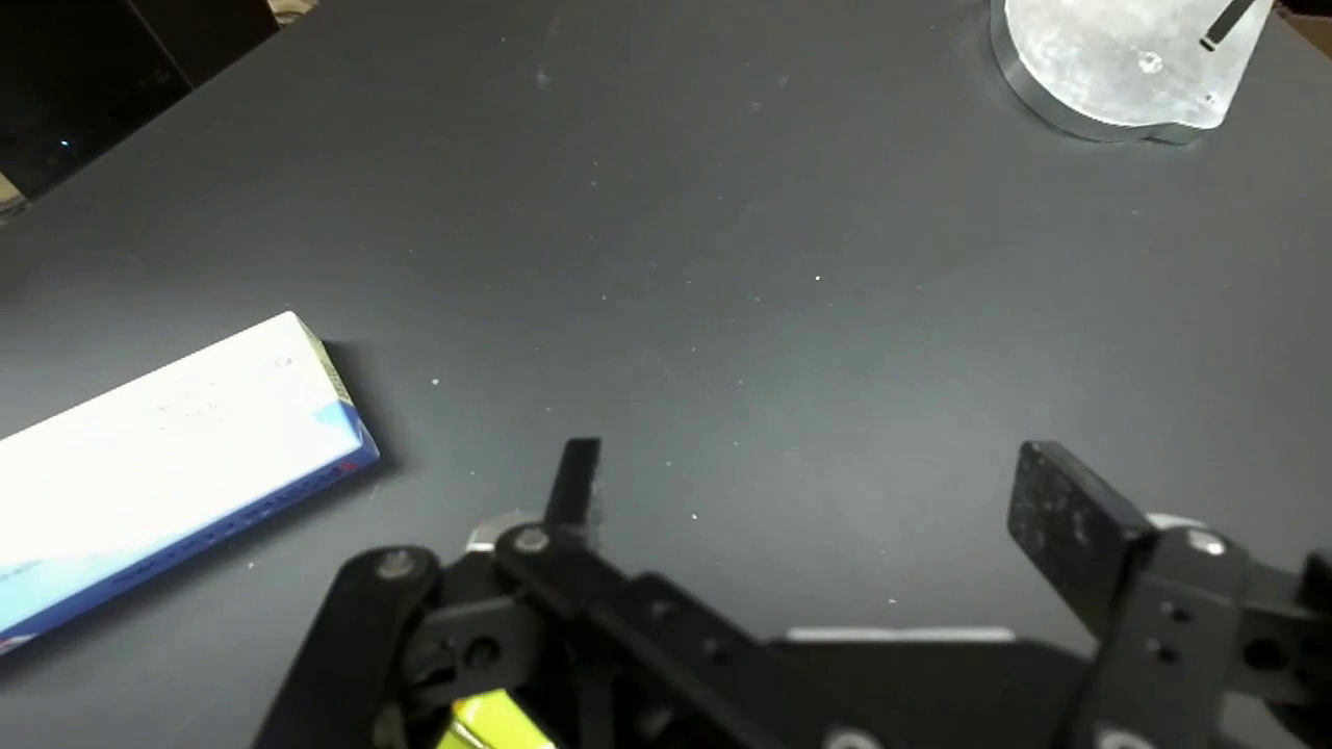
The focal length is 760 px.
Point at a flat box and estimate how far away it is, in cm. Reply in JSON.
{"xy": [177, 467], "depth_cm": 32.6}
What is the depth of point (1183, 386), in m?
0.463
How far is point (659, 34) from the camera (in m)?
0.472
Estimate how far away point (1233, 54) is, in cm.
51.0
